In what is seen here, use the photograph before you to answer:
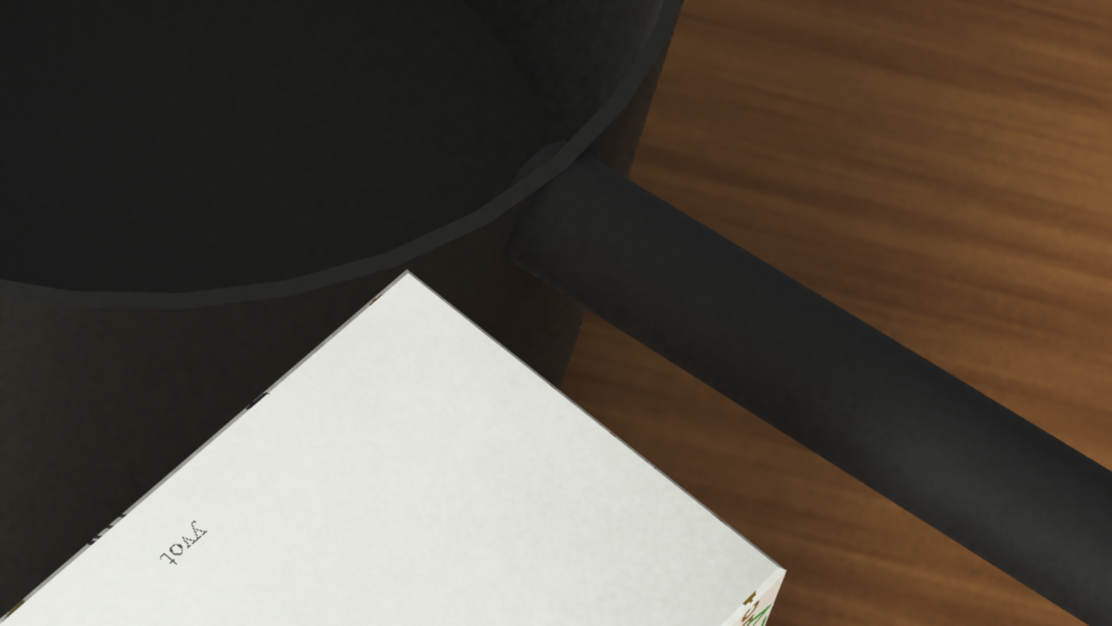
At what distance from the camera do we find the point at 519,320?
0.581 meters

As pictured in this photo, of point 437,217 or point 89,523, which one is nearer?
point 89,523

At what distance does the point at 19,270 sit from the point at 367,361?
0.847 feet

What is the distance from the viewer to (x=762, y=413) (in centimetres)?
52.9

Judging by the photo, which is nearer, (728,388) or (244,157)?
(728,388)

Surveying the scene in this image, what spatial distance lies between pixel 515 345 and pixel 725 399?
0.283 ft

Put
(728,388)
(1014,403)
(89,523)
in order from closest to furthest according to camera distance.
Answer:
1. (728,388)
2. (89,523)
3. (1014,403)

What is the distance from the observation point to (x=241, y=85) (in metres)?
0.687

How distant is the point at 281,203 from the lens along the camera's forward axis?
0.671 metres

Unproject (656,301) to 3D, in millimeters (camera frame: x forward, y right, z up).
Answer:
(533, 16, 2)

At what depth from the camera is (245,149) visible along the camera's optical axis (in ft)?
2.223

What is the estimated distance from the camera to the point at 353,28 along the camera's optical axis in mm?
699

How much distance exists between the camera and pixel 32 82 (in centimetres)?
67.9

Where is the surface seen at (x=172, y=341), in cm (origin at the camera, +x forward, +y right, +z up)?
(52.7, -6.0, -0.5)

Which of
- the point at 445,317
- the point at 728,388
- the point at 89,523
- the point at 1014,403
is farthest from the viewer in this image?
the point at 1014,403

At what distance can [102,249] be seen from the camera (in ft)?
2.161

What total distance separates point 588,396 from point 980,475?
0.165 metres

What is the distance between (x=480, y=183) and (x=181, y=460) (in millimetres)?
140

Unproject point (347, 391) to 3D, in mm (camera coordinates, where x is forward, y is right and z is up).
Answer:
(406, -25, -9)

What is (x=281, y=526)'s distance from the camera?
0.394 meters

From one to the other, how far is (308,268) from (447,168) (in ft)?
0.127

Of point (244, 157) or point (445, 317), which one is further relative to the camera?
point (244, 157)
